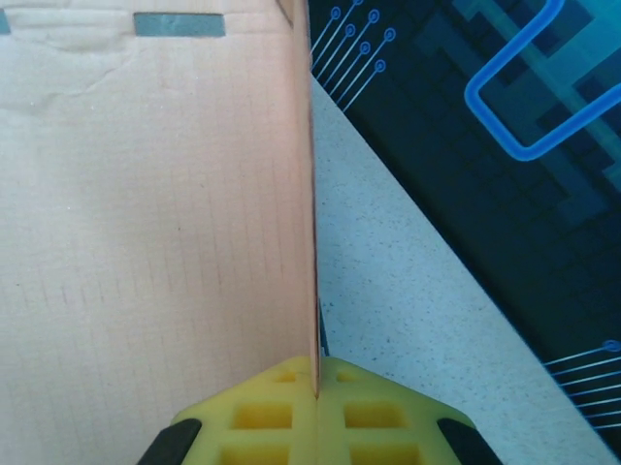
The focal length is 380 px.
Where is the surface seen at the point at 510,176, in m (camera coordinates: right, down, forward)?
(0.266, -0.080, 0.505)

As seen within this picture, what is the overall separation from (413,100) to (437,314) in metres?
0.307

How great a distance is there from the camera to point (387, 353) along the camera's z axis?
409 millimetres

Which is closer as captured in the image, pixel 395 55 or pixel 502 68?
pixel 502 68

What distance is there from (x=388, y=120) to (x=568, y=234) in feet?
0.966

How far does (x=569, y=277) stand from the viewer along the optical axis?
502 millimetres

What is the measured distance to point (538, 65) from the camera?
445mm

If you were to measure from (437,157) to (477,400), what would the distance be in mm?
331

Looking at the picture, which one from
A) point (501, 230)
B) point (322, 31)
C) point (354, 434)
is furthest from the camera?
point (322, 31)

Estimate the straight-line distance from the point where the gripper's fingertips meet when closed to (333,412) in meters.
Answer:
0.027

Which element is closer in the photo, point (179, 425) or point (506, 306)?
point (179, 425)

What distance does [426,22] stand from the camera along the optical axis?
0.505 metres

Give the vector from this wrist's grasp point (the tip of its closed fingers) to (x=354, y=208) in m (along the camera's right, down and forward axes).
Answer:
(0.055, -0.071, 0.408)

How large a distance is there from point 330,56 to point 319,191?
26.7cm

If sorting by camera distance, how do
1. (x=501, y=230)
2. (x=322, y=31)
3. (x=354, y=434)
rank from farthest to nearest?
1. (x=322, y=31)
2. (x=501, y=230)
3. (x=354, y=434)

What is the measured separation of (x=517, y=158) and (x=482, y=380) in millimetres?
287

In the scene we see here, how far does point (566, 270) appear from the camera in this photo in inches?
19.71

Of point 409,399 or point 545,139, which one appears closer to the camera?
point 409,399

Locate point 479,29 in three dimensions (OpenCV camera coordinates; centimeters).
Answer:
(21.0, -25.9, 47.0)

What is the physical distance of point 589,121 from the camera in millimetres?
433

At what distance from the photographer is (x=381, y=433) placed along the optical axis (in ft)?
0.194

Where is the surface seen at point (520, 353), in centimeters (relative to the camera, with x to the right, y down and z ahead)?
(29.5, 16.5, 53.3)

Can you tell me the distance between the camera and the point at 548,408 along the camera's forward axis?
1.649 ft

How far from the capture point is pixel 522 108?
1.542 ft

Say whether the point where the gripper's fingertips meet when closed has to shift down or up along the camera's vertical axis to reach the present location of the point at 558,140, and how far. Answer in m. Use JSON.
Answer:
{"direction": "up", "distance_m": 0.151}

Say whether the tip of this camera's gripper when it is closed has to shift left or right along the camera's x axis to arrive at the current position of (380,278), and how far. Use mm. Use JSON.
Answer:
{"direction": "right", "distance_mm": 82}

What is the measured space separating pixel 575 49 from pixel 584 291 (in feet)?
0.978
